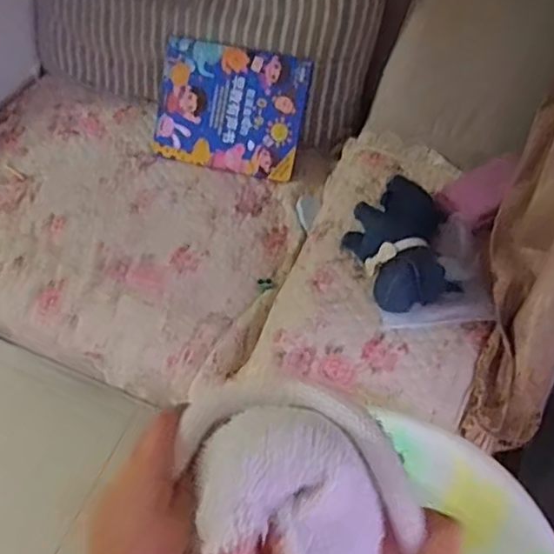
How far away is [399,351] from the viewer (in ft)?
3.106

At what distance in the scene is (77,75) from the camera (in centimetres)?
140.9

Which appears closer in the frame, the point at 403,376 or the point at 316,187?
the point at 403,376

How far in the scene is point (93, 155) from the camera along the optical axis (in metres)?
1.284

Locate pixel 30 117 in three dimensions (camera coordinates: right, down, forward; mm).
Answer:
(-547, -354, 1369)

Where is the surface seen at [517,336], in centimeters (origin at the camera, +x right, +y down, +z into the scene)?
(35.3, 8.7, 91.4)

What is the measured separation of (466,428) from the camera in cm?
90.1

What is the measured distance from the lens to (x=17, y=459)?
1.450 m

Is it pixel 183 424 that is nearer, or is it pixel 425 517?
pixel 425 517

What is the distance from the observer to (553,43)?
44.56 inches

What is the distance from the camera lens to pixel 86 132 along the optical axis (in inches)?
52.44

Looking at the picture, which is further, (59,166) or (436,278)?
(59,166)

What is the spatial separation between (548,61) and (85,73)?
0.971 m

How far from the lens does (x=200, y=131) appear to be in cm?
126.0

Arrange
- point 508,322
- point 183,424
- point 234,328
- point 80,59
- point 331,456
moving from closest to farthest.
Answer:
point 331,456 < point 183,424 < point 508,322 < point 234,328 < point 80,59

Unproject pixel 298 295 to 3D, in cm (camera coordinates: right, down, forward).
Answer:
(3.6, 3.0, 101.3)

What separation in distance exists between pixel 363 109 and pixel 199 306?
1.954 ft

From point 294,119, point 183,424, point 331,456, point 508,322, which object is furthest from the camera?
point 294,119

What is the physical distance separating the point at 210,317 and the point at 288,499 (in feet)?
2.308

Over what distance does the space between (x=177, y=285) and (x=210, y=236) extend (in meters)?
0.126

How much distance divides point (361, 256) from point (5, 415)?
909mm

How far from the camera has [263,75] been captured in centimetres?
122.7

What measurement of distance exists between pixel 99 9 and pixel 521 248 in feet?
3.290
